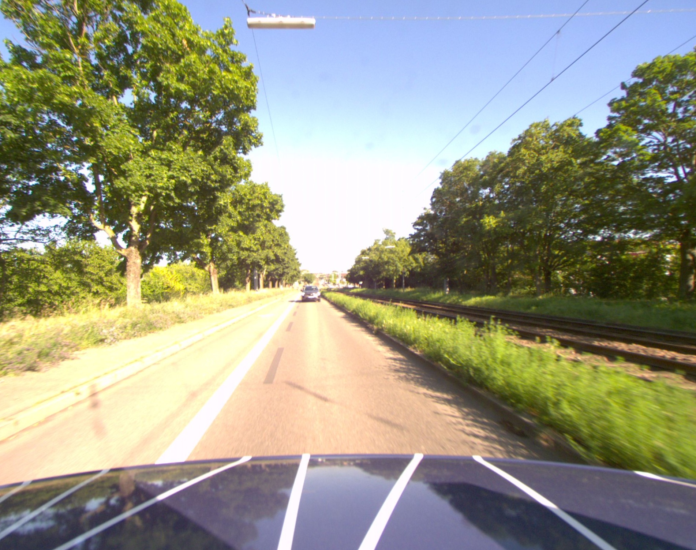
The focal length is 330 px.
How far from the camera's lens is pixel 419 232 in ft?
137

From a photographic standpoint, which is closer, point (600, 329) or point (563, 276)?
point (600, 329)

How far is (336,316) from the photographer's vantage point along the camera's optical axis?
1723cm

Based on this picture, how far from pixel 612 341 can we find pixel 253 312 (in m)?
16.5

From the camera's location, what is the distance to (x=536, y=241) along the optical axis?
27190 mm

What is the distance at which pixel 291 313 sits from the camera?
62.9ft

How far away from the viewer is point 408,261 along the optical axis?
7318 cm

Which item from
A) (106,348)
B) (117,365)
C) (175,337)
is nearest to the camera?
(117,365)

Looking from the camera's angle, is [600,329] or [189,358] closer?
[189,358]

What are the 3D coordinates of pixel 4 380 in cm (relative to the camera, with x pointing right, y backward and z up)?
(-564, -471, -172)

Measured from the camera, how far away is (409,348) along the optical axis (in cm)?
753

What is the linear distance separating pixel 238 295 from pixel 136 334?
1819cm

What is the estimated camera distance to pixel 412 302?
2954cm

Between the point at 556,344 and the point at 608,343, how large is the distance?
154 cm

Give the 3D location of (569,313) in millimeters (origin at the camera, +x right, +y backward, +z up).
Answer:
(8504, -14227, -1527)

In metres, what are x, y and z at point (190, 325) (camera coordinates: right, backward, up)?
(-6.50, -12.83, -2.07)

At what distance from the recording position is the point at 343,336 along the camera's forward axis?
10.8 m

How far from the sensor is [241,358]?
7532mm

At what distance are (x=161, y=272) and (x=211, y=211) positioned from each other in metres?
54.2

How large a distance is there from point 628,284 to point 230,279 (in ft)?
175

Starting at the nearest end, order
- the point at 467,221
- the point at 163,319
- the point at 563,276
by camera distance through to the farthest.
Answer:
the point at 163,319 → the point at 467,221 → the point at 563,276

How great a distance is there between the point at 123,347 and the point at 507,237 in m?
27.8

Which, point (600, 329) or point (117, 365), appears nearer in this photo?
point (117, 365)
